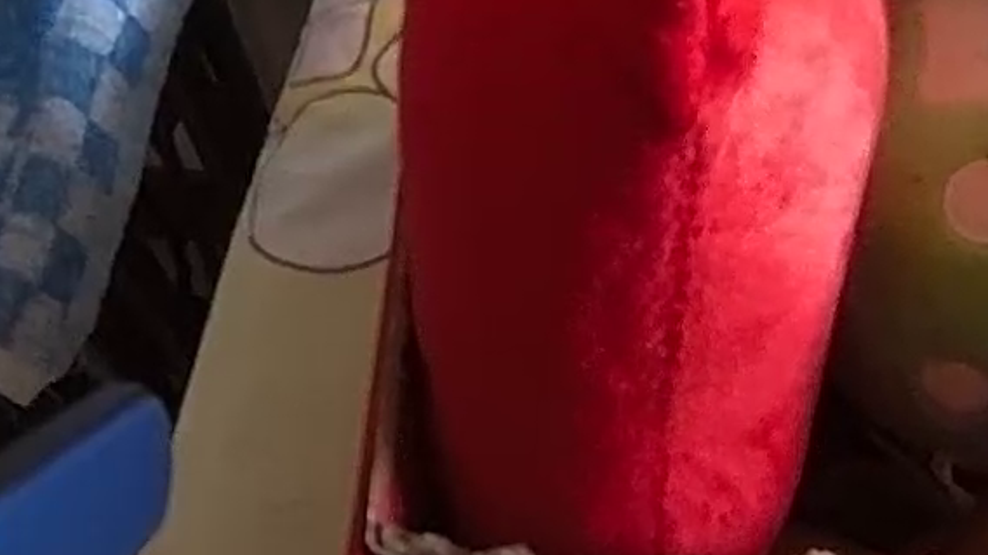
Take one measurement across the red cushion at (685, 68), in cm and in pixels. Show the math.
Physical size ~ 6.0 cm
Endpoints: (400, 68), (884, 68)
Apparent size = 884 - 400 = 484 px
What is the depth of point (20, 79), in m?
0.394
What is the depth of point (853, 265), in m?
0.202
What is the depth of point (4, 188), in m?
0.367
